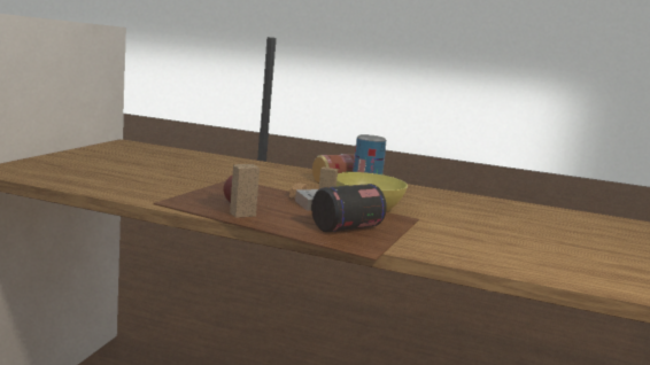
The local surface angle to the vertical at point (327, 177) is 1°.
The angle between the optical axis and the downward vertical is 77°.
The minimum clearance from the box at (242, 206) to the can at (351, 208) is 9.6 centimetres.
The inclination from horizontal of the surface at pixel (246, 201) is 90°.
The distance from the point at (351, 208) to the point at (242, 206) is 18.9 centimetres.
